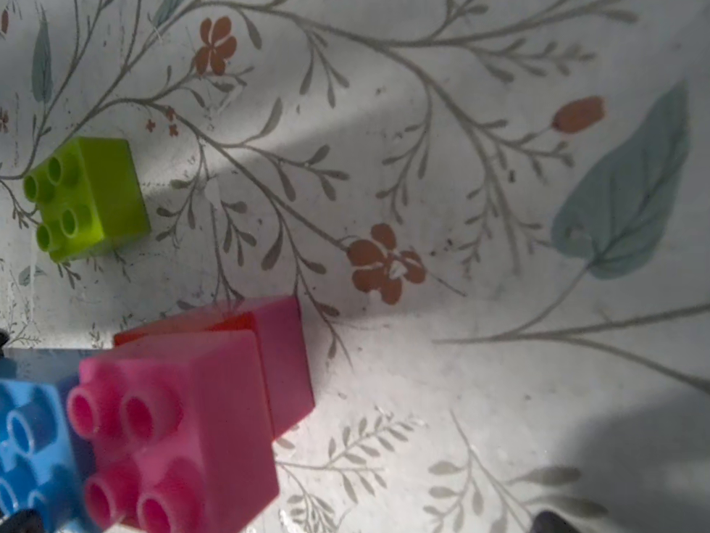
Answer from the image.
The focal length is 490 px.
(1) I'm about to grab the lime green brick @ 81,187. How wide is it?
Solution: 0.035 m
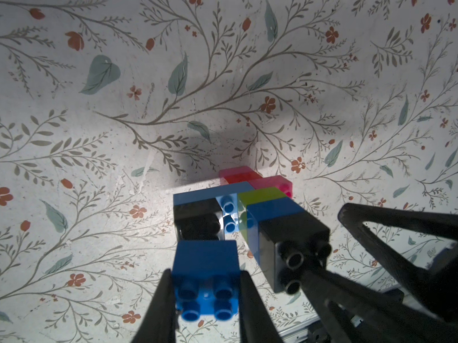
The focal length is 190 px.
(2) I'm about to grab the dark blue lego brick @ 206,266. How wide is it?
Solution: 0.030 m
